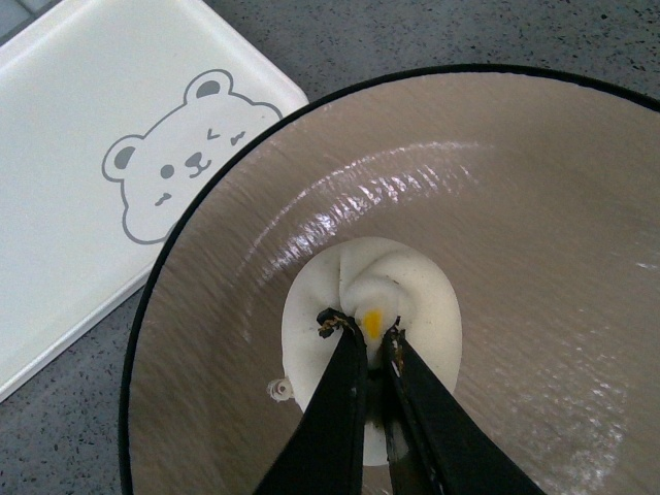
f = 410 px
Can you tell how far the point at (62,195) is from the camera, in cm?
Looks like 26.1 cm.

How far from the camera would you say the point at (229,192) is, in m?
The camera is 0.167 m from the point at (229,192).

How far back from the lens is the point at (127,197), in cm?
Maybe 24.6 cm.

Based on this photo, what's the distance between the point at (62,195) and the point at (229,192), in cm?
Around 16.0 cm.

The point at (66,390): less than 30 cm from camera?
yes

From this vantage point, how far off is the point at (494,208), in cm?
Somewhere near 16.1 cm.

